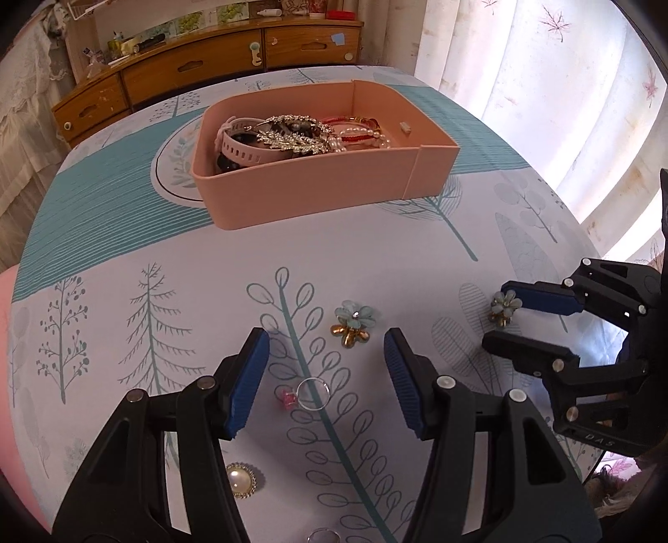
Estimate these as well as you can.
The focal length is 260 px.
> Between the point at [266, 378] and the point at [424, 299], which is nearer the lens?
point at [266, 378]
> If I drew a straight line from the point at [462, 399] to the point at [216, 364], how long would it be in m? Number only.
0.114
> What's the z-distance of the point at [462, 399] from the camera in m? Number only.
0.063
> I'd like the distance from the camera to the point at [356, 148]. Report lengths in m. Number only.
0.204
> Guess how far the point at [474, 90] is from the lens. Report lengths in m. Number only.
0.388
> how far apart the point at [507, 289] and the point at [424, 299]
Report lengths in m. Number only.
0.060
